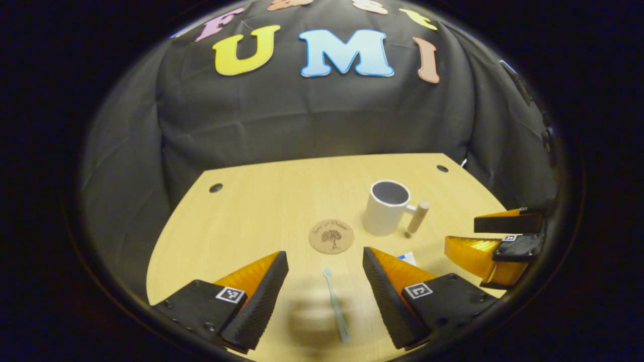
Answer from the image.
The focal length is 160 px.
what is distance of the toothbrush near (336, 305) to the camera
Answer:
In this image, the depth of the toothbrush near (336, 305) is roughly 20.5cm.
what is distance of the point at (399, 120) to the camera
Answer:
In this image, the depth of the point at (399, 120) is roughly 67.2cm.
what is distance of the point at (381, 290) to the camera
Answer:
In this image, the depth of the point at (381, 290) is roughly 7.9cm.
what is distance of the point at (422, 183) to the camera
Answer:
In this image, the depth of the point at (422, 183) is roughly 49.5cm.
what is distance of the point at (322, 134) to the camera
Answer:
In this image, the depth of the point at (322, 134) is roughly 69.4cm.
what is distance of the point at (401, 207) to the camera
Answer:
In this image, the depth of the point at (401, 207) is roughly 27.9cm.
